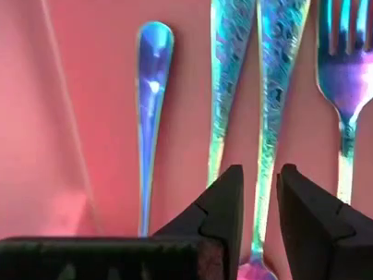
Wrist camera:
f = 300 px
The horizontal and vertical correction to target the pink tray seen at (16, 98) is 11 cm left and 2 cm up.
Along the gripper's pointing direction, the pink tray seen at (16, 98) lies ahead of the fingertips by 4 cm.
